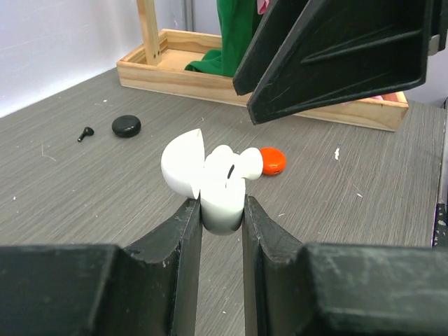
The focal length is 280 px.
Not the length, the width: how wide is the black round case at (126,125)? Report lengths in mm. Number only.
48

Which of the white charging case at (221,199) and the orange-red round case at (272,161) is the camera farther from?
orange-red round case

